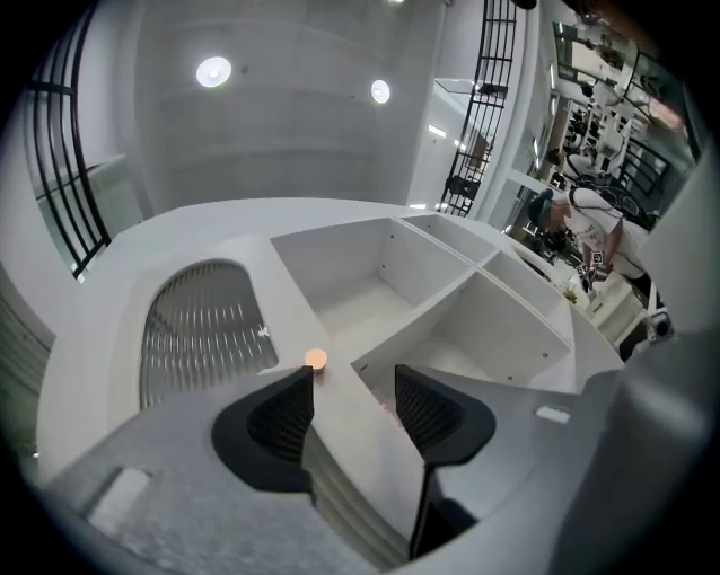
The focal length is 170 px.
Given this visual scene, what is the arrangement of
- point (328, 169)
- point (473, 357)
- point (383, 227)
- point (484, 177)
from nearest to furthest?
point (473, 357) → point (383, 227) → point (484, 177) → point (328, 169)

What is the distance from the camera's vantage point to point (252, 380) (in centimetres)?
6.7

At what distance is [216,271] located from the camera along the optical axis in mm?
245

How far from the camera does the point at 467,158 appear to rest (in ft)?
10.314

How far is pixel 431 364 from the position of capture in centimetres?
43.4

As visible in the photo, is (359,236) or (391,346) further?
(359,236)

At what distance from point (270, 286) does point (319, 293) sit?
0.334 m

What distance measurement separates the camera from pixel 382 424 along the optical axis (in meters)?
0.130

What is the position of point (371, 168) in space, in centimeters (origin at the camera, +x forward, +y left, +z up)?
(431.5, -34.9, 343.6)

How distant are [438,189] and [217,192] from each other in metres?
6.105

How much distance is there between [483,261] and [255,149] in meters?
4.495

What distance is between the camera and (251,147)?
260.7cm

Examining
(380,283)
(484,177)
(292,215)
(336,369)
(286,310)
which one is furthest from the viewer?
(484,177)

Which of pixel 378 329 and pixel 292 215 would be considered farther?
pixel 292 215

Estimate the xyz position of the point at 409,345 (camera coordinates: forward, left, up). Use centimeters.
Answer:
(38.8, -11.7, -13.9)

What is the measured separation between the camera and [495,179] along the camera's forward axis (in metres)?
2.662

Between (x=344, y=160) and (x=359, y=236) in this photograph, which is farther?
(x=344, y=160)

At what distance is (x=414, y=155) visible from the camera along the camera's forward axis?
13.639 ft

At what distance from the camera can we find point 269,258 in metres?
0.282

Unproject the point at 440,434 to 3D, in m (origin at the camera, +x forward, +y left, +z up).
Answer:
(0.053, -0.033, -0.060)

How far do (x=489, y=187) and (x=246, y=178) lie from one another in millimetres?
5318

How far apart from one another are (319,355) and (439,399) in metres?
0.124

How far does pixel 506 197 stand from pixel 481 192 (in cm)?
63.1
